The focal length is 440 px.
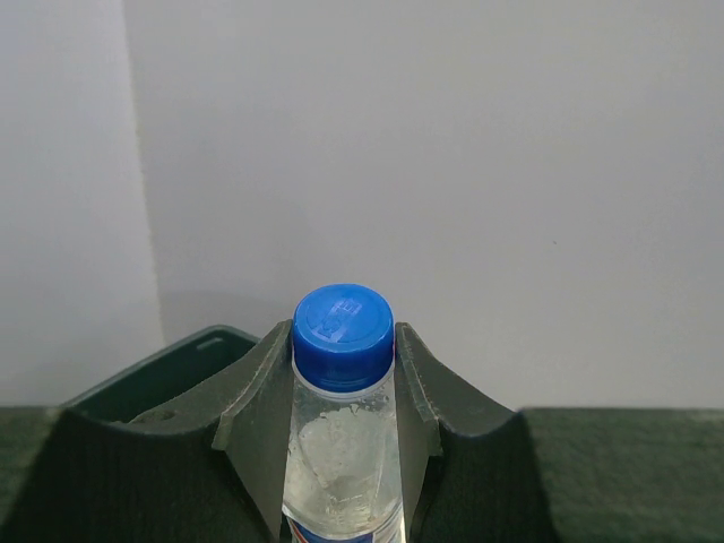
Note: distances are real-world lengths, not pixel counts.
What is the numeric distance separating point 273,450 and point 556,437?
0.085 m

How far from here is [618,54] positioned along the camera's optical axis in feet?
1.505

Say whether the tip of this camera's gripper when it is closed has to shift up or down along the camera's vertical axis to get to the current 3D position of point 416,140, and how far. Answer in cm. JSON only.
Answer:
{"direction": "up", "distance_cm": 18.2}

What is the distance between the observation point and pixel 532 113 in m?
0.497

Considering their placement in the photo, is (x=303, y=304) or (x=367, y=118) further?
(x=367, y=118)

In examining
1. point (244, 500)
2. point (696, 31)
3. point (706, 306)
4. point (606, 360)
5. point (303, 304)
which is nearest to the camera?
point (244, 500)

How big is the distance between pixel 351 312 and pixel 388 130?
0.442 metres

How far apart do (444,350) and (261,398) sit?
1.896 ft

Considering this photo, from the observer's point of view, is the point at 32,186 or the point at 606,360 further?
the point at 606,360

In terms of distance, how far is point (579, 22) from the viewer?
45.3 cm

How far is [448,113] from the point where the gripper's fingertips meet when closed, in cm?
43.1

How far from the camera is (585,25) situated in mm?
453

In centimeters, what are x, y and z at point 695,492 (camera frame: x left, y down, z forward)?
(-2.2, 1.5, 3.0)

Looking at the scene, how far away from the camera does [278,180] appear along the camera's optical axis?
584 mm

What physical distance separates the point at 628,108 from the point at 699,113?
0.072m

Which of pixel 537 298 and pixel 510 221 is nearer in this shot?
pixel 510 221

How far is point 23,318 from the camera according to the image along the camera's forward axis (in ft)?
1.518

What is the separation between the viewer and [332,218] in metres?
0.597

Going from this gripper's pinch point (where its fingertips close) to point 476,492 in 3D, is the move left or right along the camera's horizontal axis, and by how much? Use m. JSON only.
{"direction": "right", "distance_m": 0.019}

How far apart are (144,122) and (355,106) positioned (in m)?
0.286

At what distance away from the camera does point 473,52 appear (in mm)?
481

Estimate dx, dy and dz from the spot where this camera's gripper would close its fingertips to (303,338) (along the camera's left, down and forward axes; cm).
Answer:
(1.1, -0.1, -2.4)

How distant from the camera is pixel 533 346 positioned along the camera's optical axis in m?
0.620

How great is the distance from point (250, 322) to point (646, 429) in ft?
2.261

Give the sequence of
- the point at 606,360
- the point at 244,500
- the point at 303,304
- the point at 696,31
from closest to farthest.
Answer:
the point at 244,500, the point at 303,304, the point at 696,31, the point at 606,360

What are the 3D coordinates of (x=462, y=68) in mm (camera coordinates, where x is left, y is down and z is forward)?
(-107, -232, 490)

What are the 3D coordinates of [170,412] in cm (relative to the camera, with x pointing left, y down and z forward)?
(3.4, 2.3, 7.6)
